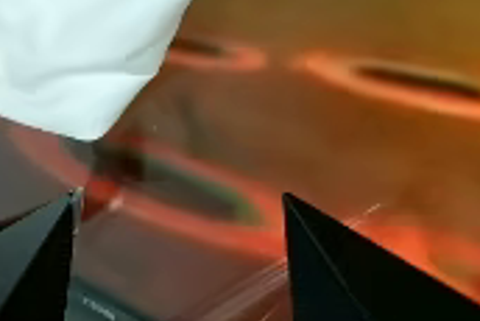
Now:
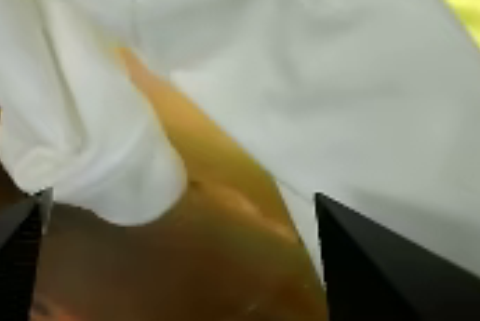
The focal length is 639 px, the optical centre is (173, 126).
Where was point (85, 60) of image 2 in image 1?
out of view
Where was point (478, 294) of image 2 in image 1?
on the gripper
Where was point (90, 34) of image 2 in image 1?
out of view
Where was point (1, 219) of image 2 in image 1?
on the gripper
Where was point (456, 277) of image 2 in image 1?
on the gripper
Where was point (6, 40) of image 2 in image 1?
out of view
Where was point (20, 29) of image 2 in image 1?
out of view
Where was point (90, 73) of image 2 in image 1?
out of view
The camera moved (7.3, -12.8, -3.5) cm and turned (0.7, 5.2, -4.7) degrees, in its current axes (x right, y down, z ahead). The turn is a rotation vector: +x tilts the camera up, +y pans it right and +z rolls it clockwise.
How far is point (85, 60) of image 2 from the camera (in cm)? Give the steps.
In image 1: out of view, so can't triangulate
Estimated depth ≈ 27.4 cm
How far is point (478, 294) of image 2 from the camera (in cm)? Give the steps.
In image 1: it moves with the camera, so can't triangulate
Estimated depth ≈ 13.3 cm
